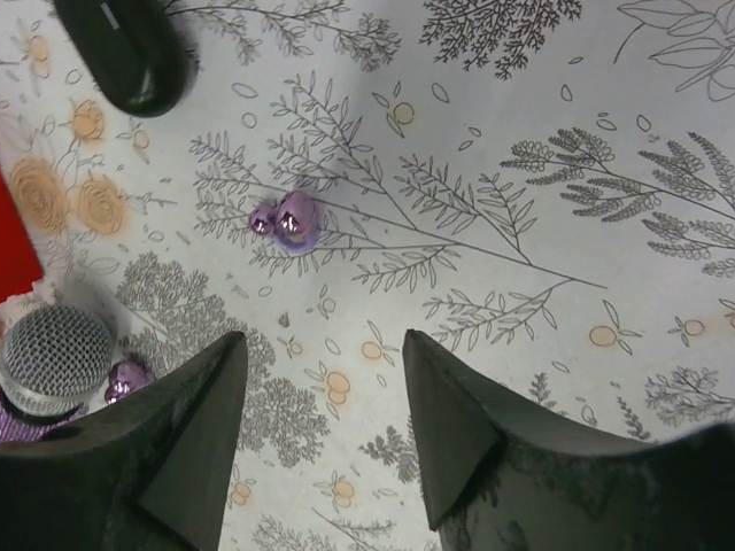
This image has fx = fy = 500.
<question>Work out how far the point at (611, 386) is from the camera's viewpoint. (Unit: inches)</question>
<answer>Depth: 7.5 inches.</answer>
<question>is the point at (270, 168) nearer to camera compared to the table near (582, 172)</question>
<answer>no</answer>
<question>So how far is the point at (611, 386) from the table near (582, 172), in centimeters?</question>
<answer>roughly 8.0 centimeters</answer>
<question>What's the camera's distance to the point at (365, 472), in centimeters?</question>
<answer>Around 23.6 centimeters.</answer>
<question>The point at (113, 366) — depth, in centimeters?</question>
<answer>Around 24.9 centimeters.</answer>
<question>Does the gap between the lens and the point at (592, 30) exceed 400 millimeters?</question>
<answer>no</answer>
